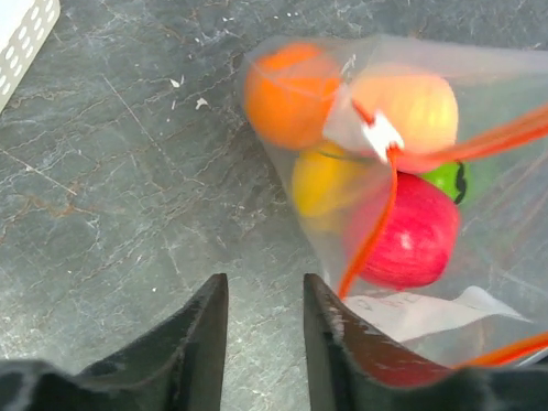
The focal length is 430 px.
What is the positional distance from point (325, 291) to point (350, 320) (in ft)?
0.075

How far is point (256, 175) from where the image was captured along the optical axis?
36.8 centimetres

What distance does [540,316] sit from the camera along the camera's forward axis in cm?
47.6

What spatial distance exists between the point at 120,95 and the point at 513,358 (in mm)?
460

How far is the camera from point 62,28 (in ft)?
1.049

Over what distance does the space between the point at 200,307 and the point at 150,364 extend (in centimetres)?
3.4

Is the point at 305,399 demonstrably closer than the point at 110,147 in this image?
No

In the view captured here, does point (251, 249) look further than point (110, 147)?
Yes

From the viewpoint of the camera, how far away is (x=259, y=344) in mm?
358

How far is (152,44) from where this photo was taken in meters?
0.343

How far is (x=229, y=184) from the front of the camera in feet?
1.177

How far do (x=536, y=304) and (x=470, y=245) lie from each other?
11.9 cm

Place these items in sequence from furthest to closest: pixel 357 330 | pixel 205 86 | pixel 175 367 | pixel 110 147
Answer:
1. pixel 205 86
2. pixel 110 147
3. pixel 357 330
4. pixel 175 367

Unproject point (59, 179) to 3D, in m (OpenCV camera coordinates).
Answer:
(-0.156, -0.019, 0.312)

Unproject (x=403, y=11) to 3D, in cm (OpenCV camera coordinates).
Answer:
(12.9, -19.3, 43.6)

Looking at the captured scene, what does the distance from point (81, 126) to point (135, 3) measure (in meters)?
0.106

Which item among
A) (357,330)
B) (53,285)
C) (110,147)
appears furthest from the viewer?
(110,147)

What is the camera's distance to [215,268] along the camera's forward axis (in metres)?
0.349

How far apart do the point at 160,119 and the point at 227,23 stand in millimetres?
102

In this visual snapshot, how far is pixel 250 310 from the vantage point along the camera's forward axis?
14.09 inches

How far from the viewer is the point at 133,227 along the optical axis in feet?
1.077

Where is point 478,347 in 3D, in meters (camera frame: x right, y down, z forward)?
(0.214, 0.149, 0.441)

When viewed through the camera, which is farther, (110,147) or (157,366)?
(110,147)
